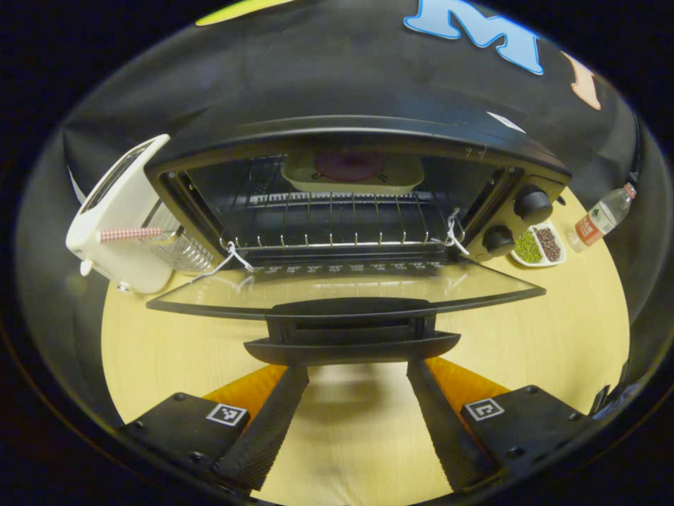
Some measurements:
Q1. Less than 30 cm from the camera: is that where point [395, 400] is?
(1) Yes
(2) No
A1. (1) Yes

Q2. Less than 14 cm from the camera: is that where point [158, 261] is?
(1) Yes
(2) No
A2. (2) No

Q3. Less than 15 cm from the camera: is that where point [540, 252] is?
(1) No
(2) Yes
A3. (1) No

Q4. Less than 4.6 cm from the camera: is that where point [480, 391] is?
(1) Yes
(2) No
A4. (2) No

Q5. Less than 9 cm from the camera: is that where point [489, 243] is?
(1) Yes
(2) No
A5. (2) No

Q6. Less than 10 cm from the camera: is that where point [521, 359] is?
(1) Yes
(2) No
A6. (2) No

